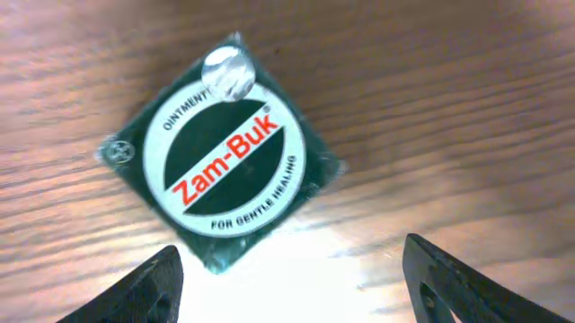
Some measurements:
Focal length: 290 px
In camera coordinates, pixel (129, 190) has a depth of 123 mm.
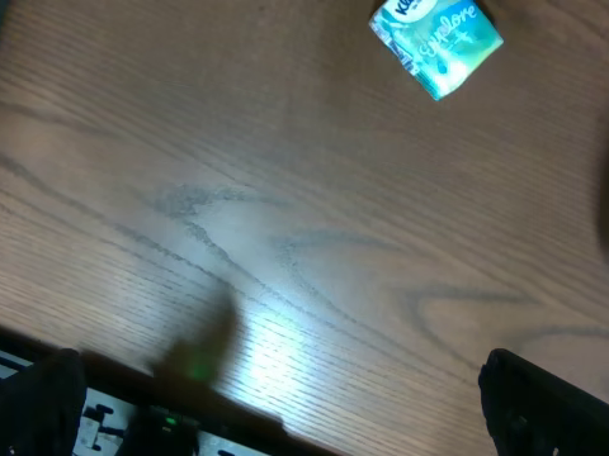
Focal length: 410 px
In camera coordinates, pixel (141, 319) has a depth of 354 mm.
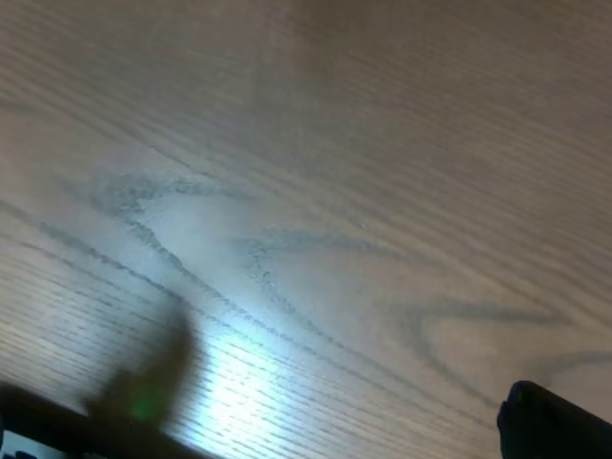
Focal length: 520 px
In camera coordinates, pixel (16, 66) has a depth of 298 mm.
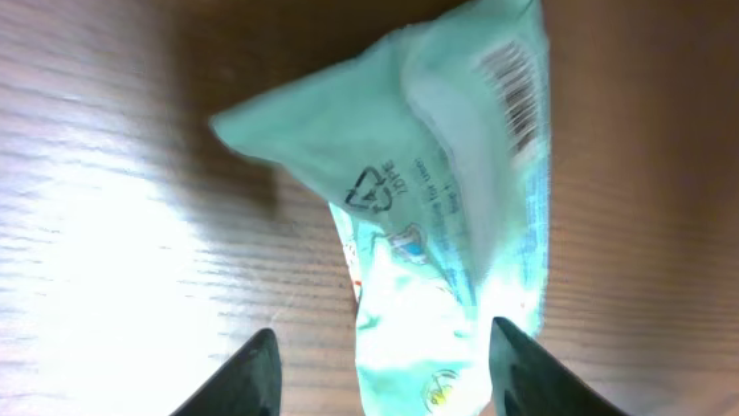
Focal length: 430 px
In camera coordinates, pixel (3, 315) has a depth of 110 mm.
